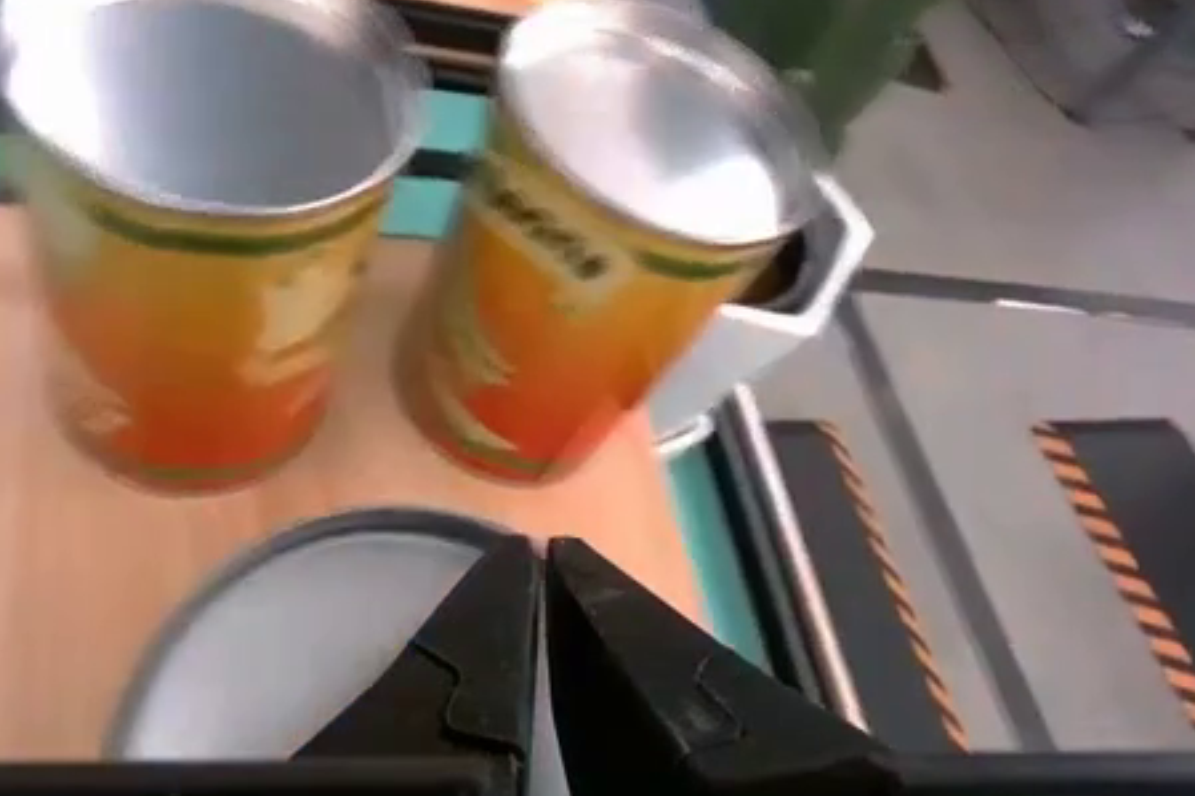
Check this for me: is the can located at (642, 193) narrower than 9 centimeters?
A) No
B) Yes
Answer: B)
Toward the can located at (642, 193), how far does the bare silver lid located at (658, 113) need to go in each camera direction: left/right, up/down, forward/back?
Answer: 0.6 centimeters left; 1.9 centimeters down; 1.3 centimeters back
